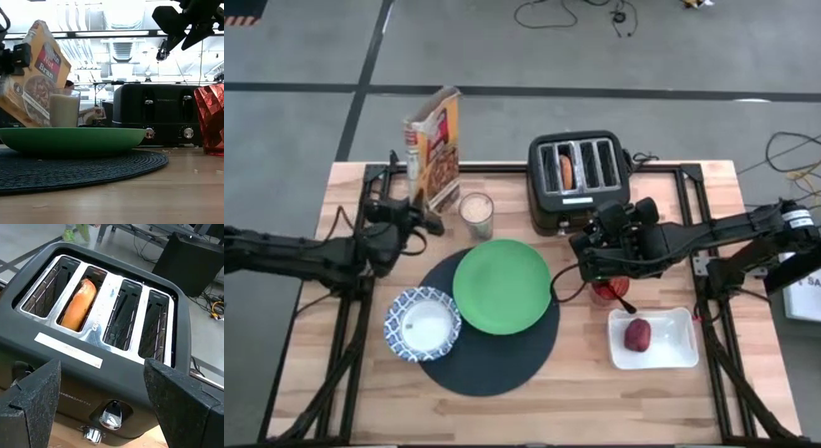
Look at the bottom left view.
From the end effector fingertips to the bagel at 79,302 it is 16cm.
